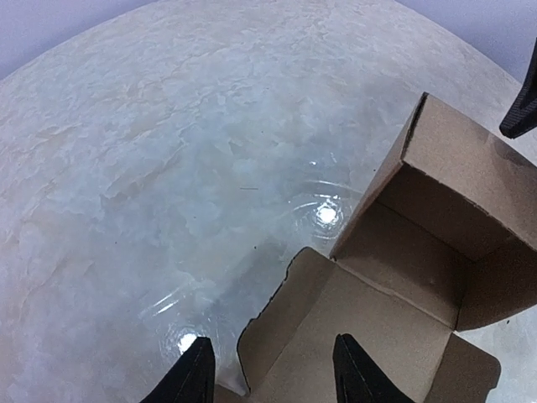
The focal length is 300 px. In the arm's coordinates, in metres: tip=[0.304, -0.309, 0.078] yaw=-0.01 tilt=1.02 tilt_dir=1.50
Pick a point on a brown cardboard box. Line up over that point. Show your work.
Brown cardboard box: at (435, 256)
Spot straight below the gripper: (263, 355)
Gap right in the picture ≈ 0.129 m
Gap up in the picture ≈ 0.060 m
Picture right, in the arm's axes = (cos(yaw), sin(yaw)) = (cos(-0.01), sin(-0.01)) = (1.000, -0.010)
Picture up, in the arm's axes = (-sin(yaw), cos(yaw)) = (0.010, 1.000)
Move = gap right × picture right + gap up × picture up = 0.129 × (1.000, -0.010) + 0.060 × (0.010, 1.000) = (0.130, 0.059) m
Goal = tip + move = (0.304, -0.309) + (0.130, 0.059) = (0.434, -0.250) m
Distance to move = √(0.130² + 0.059²) = 0.143 m
Lined up to begin with (within 0.02 m)? 0.143 ≥ 0.02, so no
